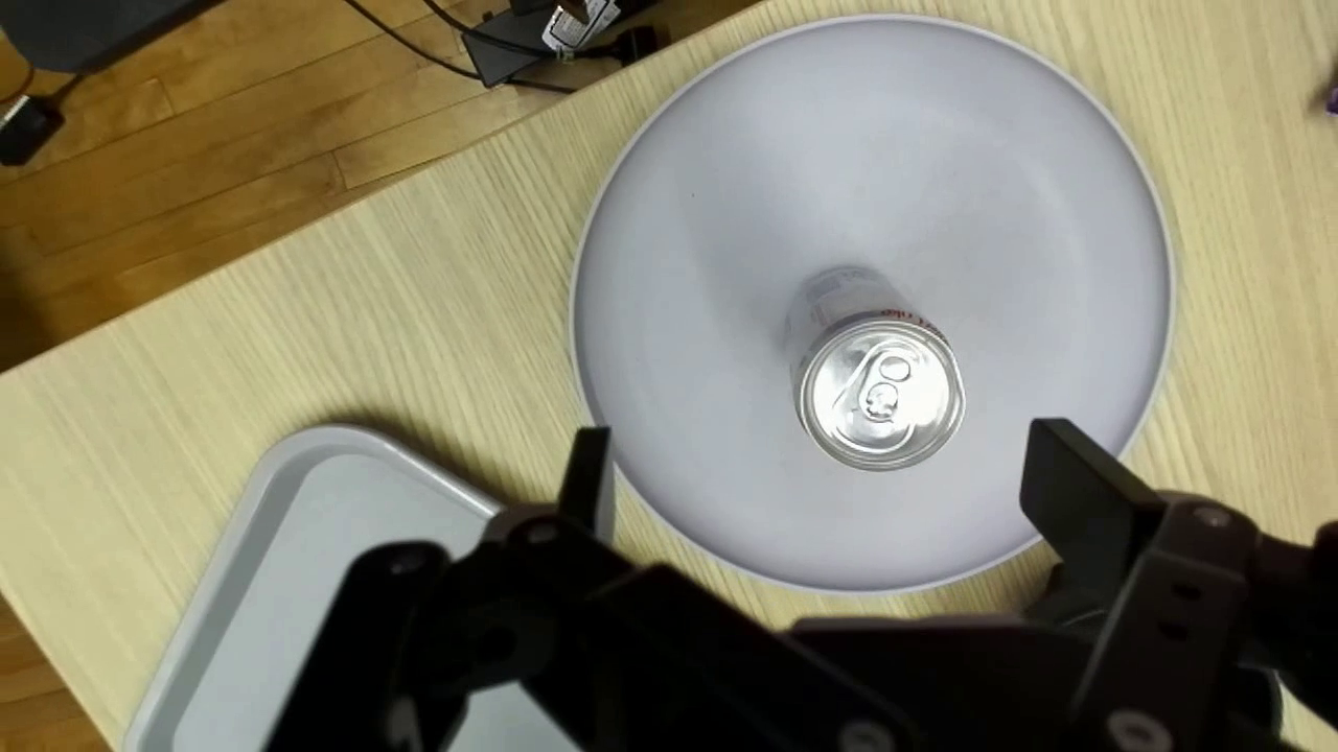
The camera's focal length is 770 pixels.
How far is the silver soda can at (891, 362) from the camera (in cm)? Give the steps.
Physical span ≈ 5.0 cm
Edges: (793, 384), (950, 350)
Apparent span = √((950 - 793)² + (384 - 350)²) = 161 px
Depth = focal length × physical span / apparent span = 770 × 5.0 / 161 = 23.9 cm
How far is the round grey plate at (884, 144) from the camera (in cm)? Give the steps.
Physical span ≈ 26.8 cm
Edges: (662, 518), (1077, 85)
Apparent span = √((1077 - 662)² + (518 - 85)²) = 600 px
Depth = focal length × physical span / apparent span = 770 × 26.8 / 600 = 34.4 cm
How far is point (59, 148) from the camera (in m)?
1.165
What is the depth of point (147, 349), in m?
0.392
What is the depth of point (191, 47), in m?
1.108
